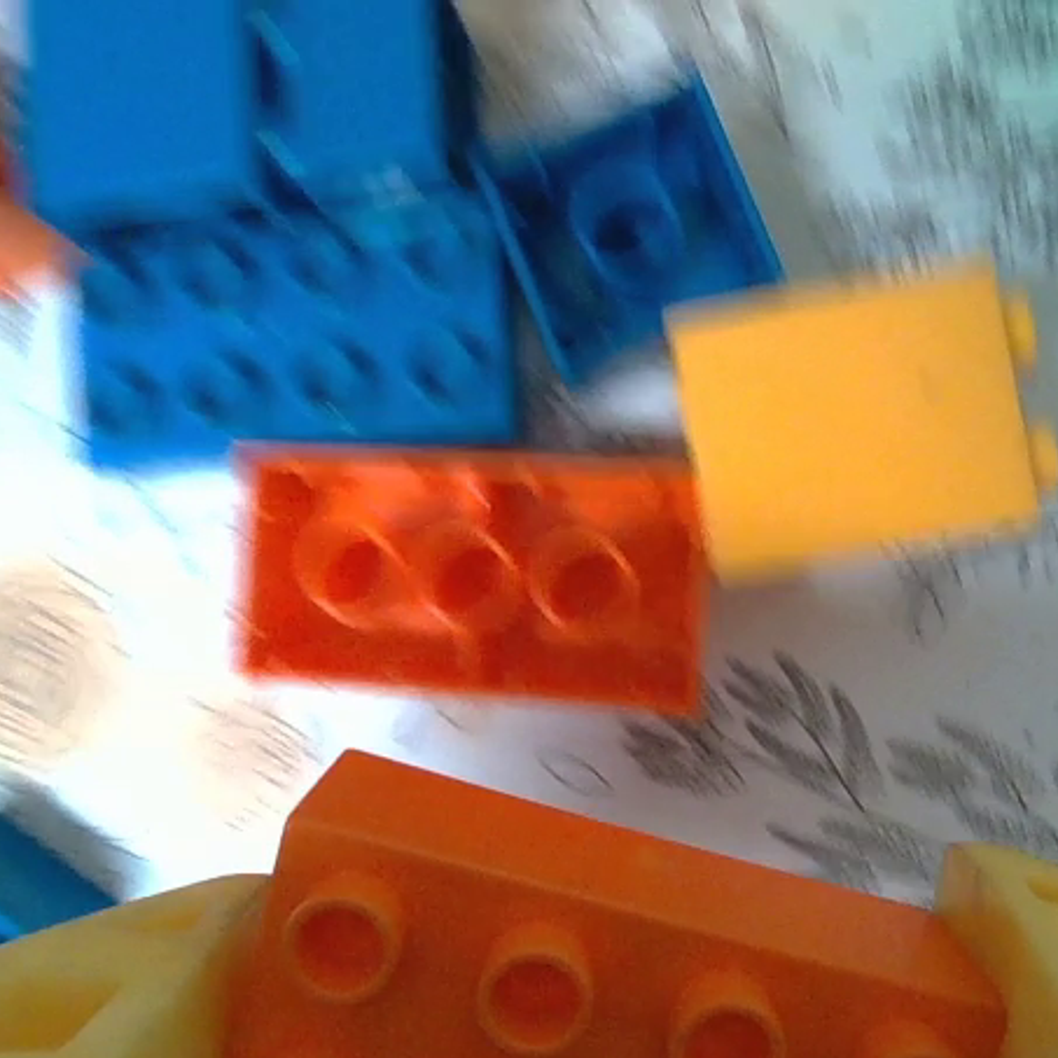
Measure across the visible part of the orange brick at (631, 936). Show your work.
Real size ≈ 5.4 cm
Edges: (258, 936), (949, 936)
Apparent size = 949 − 258 = 691 px
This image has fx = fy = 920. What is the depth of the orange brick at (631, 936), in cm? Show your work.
Depth = focal length × real size ÷ apparent size = 920 × 5.4 ÷ 691 = 7.2 cm
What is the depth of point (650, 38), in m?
0.14
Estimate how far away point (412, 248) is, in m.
0.12
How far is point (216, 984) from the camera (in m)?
0.07
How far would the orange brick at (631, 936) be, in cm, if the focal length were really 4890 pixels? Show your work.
Depth = focal length × real size ÷ apparent size = 4890 × 5.4 ÷ 691 = 38.2 cm
